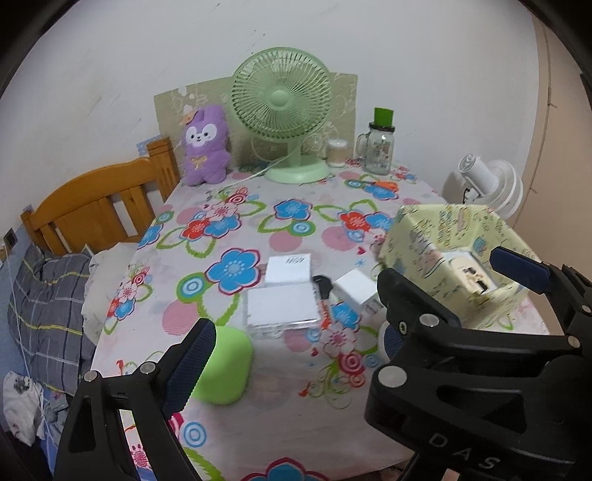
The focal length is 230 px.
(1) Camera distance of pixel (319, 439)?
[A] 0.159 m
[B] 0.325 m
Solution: A
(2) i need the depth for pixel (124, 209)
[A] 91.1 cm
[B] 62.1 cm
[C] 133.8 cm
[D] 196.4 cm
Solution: B
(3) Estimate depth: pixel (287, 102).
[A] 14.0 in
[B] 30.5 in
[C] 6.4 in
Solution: A
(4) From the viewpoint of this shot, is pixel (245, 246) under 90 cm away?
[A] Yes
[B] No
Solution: A
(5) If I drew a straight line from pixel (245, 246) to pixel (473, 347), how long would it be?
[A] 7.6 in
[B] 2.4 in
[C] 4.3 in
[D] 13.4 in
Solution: D
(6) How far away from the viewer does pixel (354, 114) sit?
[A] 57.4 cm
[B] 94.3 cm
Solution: A
